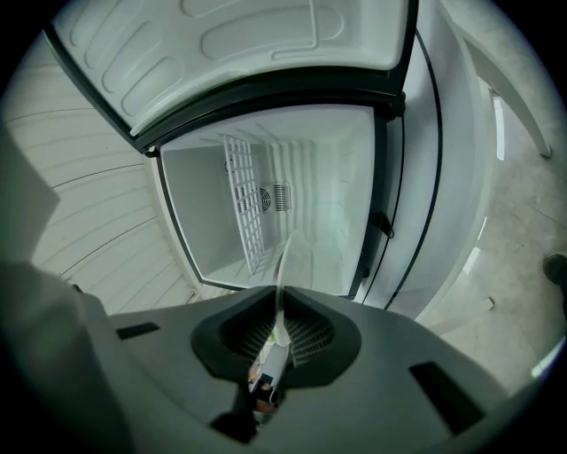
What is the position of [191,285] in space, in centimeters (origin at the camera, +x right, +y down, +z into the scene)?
(-165.5, 112.8, 203.5)

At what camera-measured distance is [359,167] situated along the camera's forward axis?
20.9 centimetres

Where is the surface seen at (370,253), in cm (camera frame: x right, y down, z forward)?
(17.6, 5.8, 23.6)

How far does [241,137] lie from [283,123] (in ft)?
0.358

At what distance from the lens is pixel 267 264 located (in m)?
0.406

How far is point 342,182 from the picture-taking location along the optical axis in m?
0.334

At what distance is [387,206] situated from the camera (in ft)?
0.688

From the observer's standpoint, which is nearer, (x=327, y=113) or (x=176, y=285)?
(x=327, y=113)

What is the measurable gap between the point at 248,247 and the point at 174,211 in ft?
0.703

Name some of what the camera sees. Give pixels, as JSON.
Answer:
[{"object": "plate", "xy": [282, 267]}]

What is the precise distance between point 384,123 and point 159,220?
2.356 meters

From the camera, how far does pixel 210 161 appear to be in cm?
36.1

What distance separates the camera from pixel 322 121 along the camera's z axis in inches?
8.07

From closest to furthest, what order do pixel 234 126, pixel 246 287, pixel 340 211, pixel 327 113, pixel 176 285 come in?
pixel 327 113
pixel 234 126
pixel 246 287
pixel 340 211
pixel 176 285

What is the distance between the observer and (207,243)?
38.3 cm

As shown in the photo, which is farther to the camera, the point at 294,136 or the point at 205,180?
the point at 205,180

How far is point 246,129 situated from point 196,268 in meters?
0.394

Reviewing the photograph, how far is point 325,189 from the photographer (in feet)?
1.322
